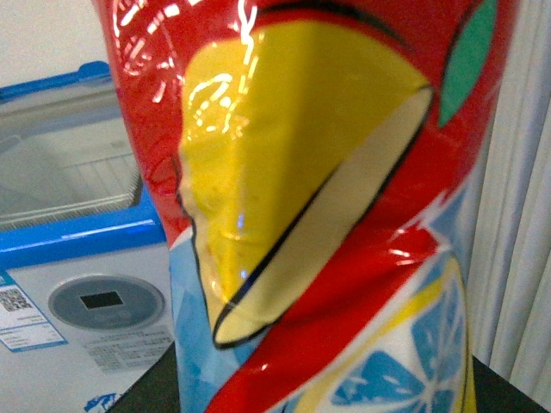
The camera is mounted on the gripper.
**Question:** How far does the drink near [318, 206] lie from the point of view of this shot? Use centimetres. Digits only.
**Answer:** 6

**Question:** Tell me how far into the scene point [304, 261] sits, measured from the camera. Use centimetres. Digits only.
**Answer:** 6

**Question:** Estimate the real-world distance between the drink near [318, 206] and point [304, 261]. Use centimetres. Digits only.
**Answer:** 1

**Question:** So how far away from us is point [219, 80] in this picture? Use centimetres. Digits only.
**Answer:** 6

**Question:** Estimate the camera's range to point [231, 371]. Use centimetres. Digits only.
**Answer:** 7

